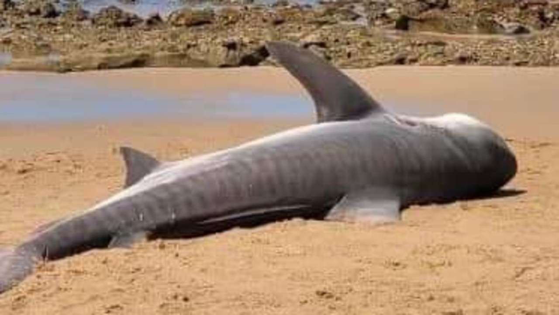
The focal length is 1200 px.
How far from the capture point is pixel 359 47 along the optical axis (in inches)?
774

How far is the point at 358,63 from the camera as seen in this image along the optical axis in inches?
708

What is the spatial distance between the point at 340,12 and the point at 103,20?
5787 millimetres

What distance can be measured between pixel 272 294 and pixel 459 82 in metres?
10.3

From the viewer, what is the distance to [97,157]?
1061cm

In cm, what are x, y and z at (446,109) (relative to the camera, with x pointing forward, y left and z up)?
(1334, -185, 53)

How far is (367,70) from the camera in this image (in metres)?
17.0

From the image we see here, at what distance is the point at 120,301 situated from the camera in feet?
17.8

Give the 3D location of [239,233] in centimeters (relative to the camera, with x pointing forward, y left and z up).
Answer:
(673, 22, -43)

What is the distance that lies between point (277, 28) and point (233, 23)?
191cm

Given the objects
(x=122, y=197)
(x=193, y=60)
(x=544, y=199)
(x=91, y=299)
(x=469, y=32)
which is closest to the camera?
(x=91, y=299)

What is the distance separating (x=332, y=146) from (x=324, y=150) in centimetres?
9

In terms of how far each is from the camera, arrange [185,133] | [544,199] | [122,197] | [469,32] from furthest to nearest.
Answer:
[469,32] → [185,133] → [544,199] → [122,197]

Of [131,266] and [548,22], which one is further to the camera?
[548,22]

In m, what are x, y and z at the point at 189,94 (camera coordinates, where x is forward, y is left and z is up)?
(14.91, 1.11, 0.79)

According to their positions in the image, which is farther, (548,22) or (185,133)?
(548,22)

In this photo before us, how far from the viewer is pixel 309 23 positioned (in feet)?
83.0

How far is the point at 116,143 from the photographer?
11453 millimetres

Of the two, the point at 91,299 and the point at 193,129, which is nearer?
the point at 91,299

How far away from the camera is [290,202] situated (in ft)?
23.0

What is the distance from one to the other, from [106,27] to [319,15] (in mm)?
5068

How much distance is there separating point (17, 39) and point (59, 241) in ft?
54.0

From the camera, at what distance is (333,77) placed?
7.80 meters
